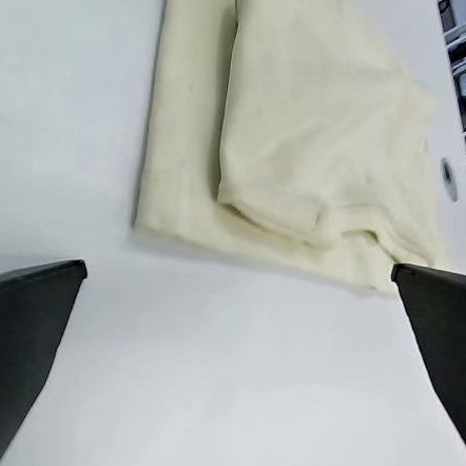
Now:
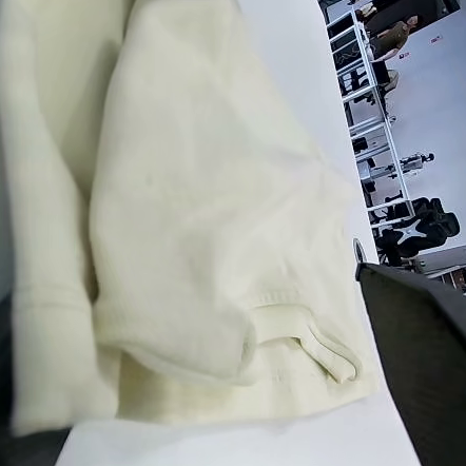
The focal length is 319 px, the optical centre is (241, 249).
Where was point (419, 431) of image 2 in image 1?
on the gripper
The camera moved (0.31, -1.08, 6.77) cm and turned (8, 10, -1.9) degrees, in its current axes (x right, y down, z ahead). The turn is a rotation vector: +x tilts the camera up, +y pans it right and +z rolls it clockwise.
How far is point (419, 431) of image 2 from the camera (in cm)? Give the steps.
Same point in image 1: it moves with the camera, so can't triangulate
Depth by eye ≈ 6.6 cm
